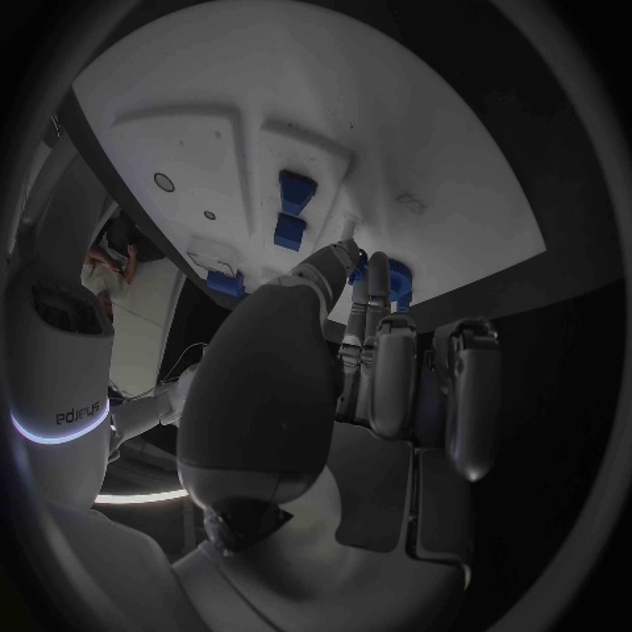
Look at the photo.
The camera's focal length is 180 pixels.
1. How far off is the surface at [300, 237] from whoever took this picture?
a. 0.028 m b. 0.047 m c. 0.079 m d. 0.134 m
d. 0.134 m
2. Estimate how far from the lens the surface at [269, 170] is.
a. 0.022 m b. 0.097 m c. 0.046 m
b. 0.097 m
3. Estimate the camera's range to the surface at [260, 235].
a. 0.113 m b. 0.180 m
b. 0.180 m
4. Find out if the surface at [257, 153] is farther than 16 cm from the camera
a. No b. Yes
a. No
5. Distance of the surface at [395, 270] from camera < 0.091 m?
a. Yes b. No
b. No
